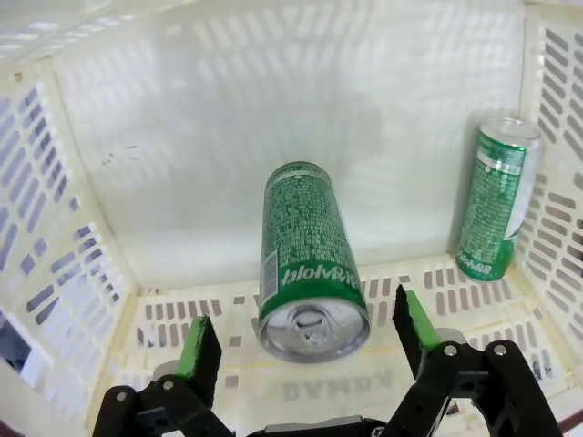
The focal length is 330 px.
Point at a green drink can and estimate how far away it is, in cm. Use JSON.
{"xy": [314, 320], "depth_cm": 14.0}
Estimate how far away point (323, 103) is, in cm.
21.5
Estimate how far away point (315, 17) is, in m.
0.181
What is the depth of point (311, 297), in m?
0.135
